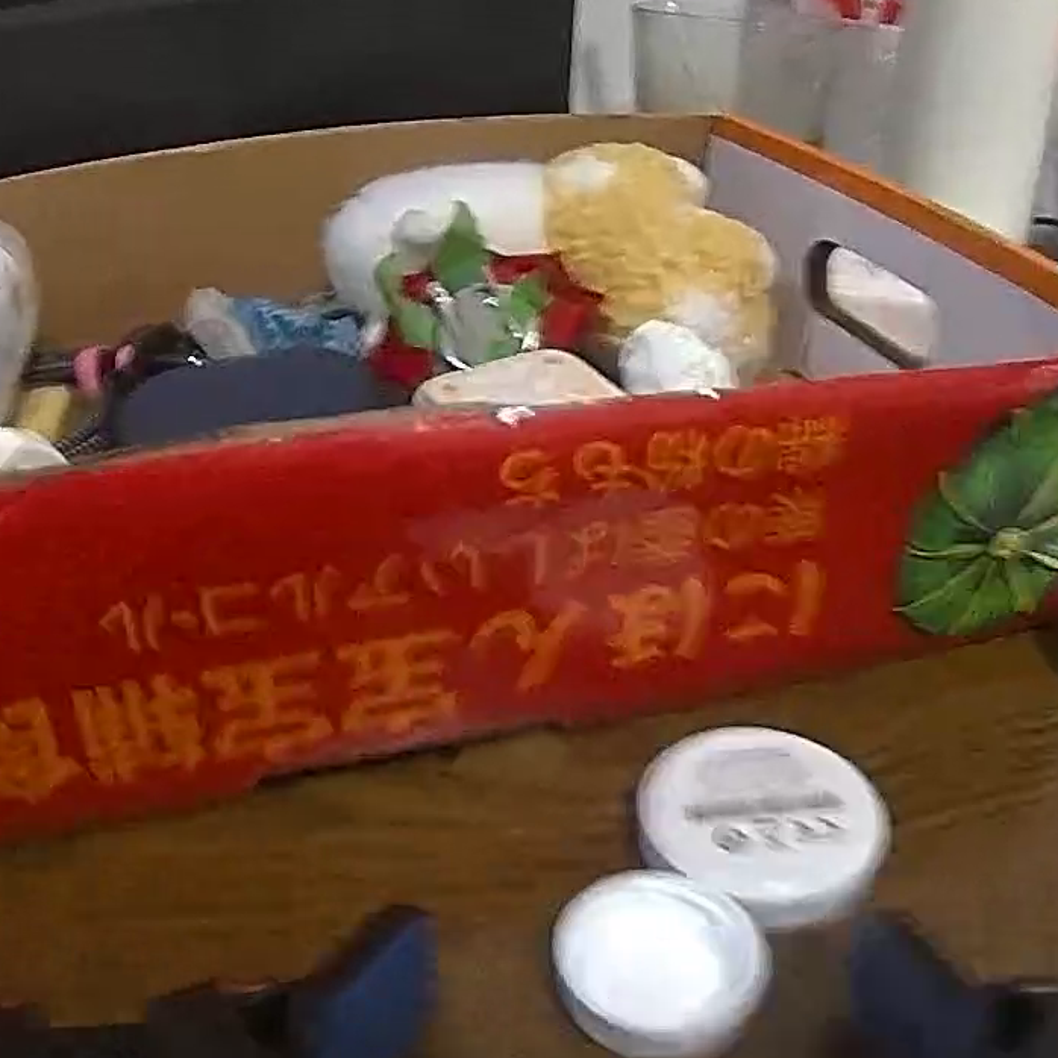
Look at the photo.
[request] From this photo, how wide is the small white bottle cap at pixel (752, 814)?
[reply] 0.041 m
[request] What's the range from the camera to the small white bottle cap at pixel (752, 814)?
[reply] 0.184 m
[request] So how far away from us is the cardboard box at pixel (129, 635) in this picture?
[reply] 0.157 m
